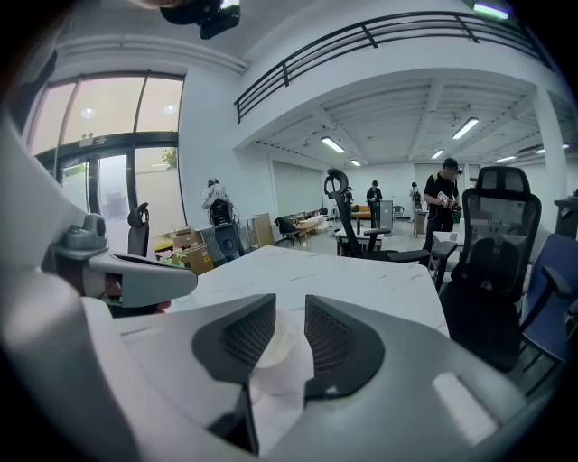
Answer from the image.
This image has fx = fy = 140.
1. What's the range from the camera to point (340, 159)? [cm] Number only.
490.9
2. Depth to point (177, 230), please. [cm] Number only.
189.6
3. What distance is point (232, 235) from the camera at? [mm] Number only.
1751
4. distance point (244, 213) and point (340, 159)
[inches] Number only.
170.3
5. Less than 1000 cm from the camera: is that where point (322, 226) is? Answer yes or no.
Yes
